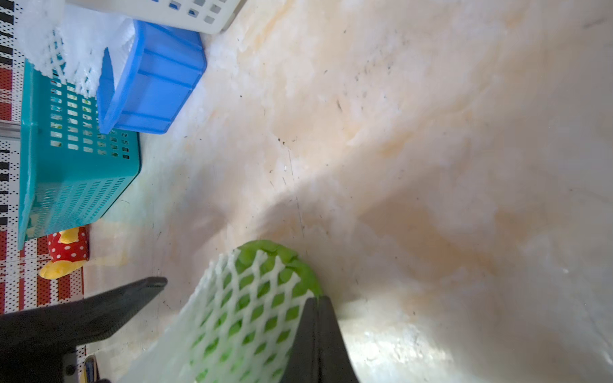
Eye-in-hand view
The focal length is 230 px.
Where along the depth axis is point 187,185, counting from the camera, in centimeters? Point 187,185 sits about 25.6 centimeters away.
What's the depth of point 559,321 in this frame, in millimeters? The camera is 80 millimeters from point 559,321.
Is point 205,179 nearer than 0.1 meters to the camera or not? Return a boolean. false
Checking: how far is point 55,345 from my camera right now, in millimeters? Somewhere near 151 millimeters.
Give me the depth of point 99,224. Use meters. Close to 0.507 meters.
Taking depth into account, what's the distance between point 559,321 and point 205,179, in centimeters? Just about 25.2 centimeters.
